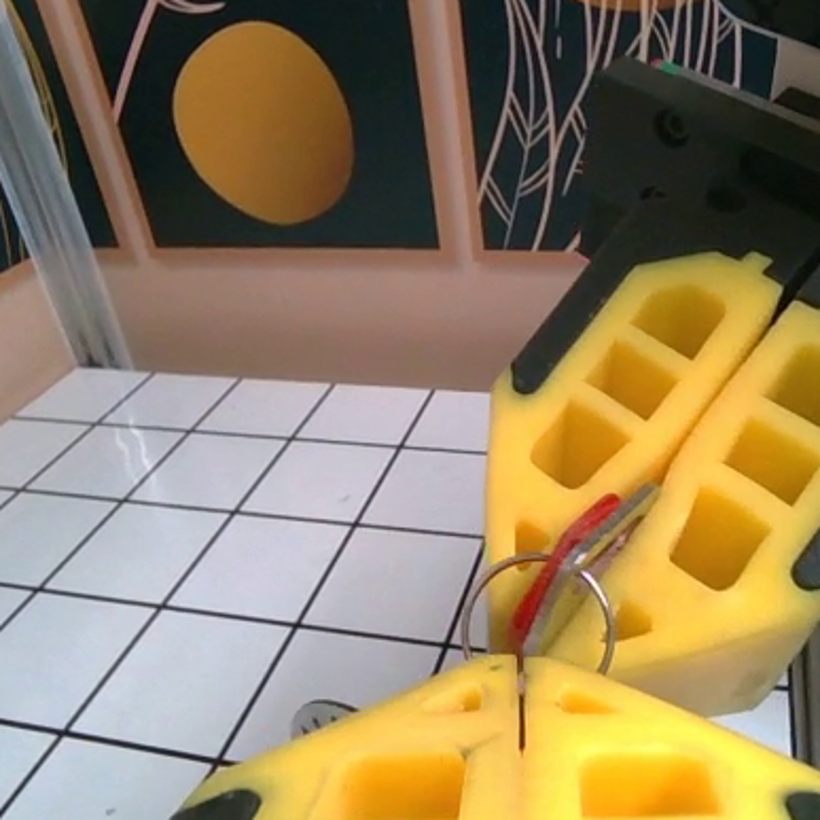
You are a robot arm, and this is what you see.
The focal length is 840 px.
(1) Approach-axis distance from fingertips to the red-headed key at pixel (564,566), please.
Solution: 11 millimetres
